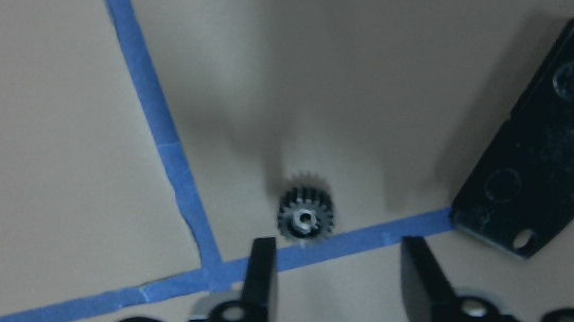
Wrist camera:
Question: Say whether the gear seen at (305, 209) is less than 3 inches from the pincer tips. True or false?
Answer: true

